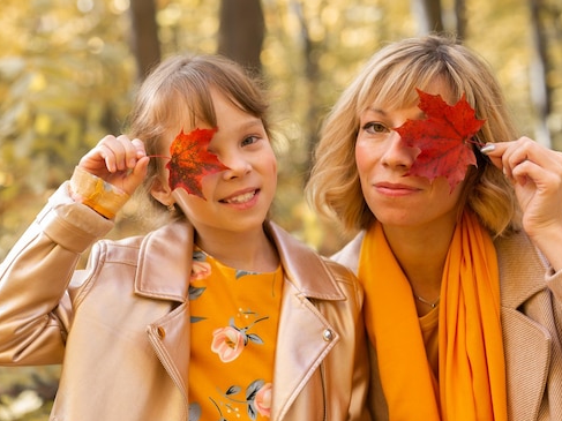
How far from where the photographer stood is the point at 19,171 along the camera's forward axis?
15.0 feet

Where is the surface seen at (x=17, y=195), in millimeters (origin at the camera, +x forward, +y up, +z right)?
(4610, 88, -1543)

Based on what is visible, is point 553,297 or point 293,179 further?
point 293,179

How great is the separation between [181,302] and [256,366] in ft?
1.00

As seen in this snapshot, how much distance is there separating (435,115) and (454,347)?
74 centimetres

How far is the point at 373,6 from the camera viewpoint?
17.7 meters

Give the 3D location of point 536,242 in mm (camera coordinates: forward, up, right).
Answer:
(2180, -90, 713)

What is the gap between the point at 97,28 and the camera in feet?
31.3

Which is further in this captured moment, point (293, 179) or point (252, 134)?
point (293, 179)

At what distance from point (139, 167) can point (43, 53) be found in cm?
244

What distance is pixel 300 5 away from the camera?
1693 cm

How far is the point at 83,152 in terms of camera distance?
456cm

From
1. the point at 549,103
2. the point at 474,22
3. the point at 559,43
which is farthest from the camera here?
the point at 474,22

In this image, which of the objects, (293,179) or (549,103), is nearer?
(293,179)

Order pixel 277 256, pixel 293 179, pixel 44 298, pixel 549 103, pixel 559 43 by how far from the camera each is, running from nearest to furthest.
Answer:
pixel 44 298 < pixel 277 256 < pixel 293 179 < pixel 549 103 < pixel 559 43

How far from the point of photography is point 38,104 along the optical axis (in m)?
4.19

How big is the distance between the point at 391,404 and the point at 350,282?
0.42m

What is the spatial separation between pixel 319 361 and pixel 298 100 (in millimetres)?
10210

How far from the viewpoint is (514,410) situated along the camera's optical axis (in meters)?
2.32

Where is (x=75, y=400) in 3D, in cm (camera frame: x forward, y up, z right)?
(209, -51, -55)

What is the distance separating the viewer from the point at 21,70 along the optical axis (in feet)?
14.4

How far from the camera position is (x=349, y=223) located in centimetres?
279

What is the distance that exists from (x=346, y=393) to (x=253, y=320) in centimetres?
37
